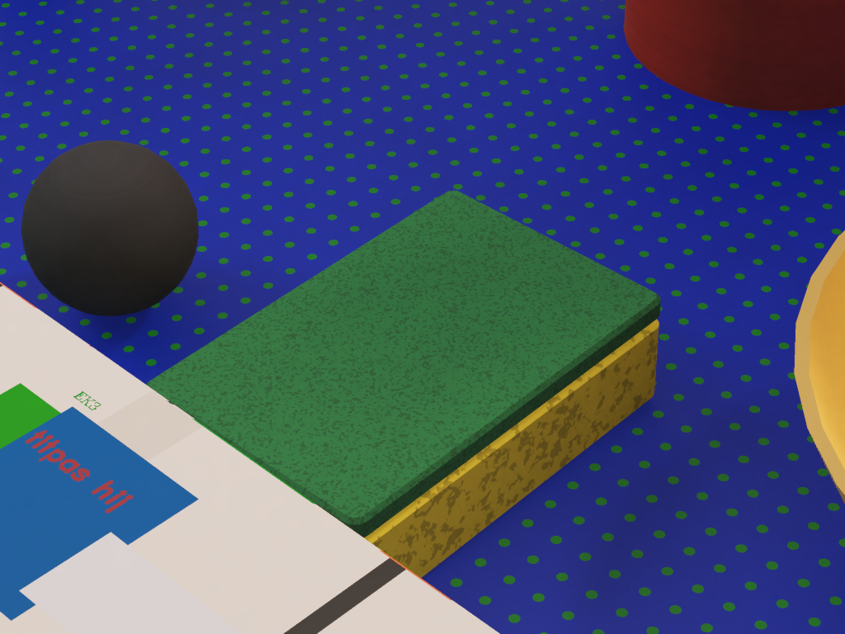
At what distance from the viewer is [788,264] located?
0.544m

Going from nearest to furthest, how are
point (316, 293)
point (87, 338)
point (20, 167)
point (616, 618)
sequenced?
1. point (616, 618)
2. point (316, 293)
3. point (87, 338)
4. point (20, 167)

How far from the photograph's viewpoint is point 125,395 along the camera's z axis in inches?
13.97

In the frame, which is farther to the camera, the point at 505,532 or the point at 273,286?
the point at 273,286

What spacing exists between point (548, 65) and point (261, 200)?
4.08 inches

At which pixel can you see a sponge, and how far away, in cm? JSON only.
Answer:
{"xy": [429, 376], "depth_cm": 46.3}

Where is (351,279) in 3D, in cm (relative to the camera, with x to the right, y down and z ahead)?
(-1.6, -0.9, 49.1)

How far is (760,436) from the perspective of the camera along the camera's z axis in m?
0.492

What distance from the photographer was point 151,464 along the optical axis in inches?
13.44

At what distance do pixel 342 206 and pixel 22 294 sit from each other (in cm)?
8.8

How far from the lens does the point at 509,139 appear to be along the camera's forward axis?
23.24 inches

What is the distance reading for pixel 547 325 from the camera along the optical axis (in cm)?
47.6

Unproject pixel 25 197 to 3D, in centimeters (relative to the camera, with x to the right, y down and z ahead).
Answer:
(-10.7, -3.2, 57.2)

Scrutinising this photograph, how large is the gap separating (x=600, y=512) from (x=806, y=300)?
0.066 metres

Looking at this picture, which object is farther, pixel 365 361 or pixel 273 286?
pixel 273 286

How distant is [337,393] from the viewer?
1.506 ft

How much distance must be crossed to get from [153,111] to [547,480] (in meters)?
0.188

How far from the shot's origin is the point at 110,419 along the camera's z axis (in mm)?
350
